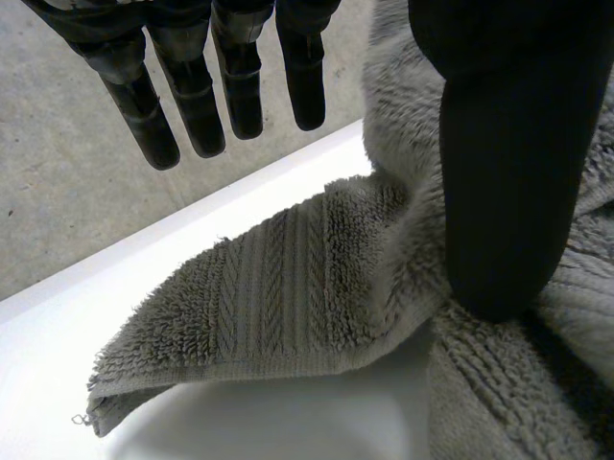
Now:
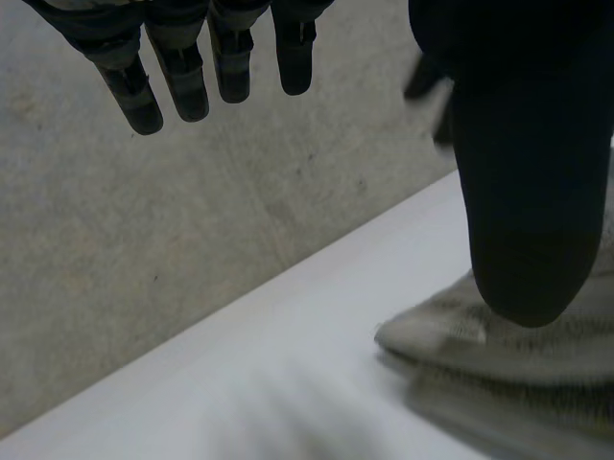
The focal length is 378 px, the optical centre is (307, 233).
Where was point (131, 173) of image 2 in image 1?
out of view
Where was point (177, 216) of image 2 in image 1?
[38, 139]
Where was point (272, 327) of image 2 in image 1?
[142, 261]
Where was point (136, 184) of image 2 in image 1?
out of view
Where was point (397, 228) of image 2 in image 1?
[299, 164]
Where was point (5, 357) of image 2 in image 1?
out of view
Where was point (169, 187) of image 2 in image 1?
[25, 103]
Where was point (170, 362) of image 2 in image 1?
[22, 307]
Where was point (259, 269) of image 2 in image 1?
[148, 208]
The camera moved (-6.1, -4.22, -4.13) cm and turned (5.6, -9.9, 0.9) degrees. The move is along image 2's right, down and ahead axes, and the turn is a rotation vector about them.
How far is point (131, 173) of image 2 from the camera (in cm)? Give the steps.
In image 1: out of view, so can't triangulate
Estimated depth ≈ 59.3 cm
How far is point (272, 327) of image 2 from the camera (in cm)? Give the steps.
In image 1: (142, 261)
Lens distortion: small
With the camera's turn undone = (142, 261) rotated by (-5.6, 9.9, -0.9) degrees = (214, 298)
Parallax in x = 214 - 272 = -58 px
Pixels from centre = 214 - 307 = -93 px
Depth = (focal length · move right - pixels from centre · move ahead) / parallax = (378 · (-6.1) - (-93) · (-4.13)) / (-58) = (-2305.8 - 384.09) / (-58) = -2689.89 / (-58) = 46.4 cm
